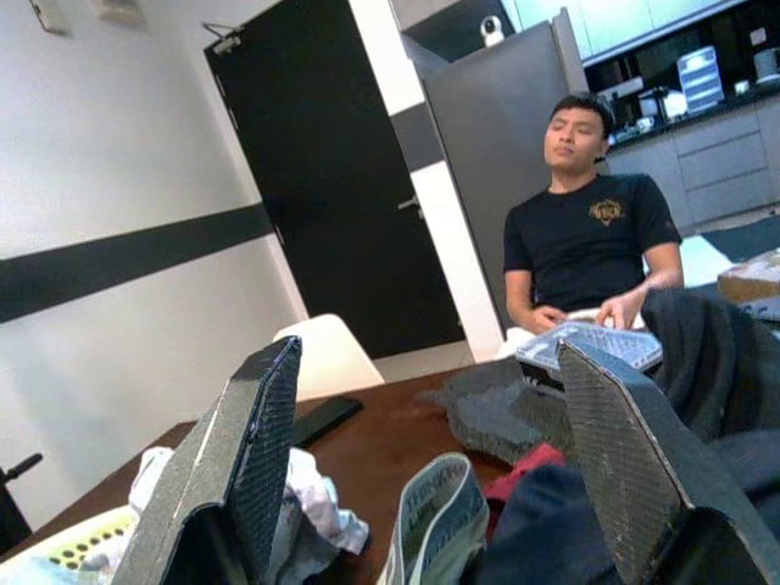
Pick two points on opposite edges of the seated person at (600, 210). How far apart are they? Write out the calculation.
Physical size ≈ 39.9 cm
Edge pixels: (506, 217), (668, 206)
Size in the image = √((668 − 506)² + (217 − 206)²) = 162 px
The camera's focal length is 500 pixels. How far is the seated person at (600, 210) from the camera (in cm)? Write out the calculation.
Distance = focal length × physical size / size in the image = 500 × 39.9 / 162 = 123.1 cm
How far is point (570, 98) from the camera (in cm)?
128.8
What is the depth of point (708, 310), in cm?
22.6
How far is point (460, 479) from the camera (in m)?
0.262
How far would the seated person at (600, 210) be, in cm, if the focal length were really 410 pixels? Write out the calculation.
Distance = focal length × physical size / size in the image = 410 × 39.9 / 162 = 101.0 cm
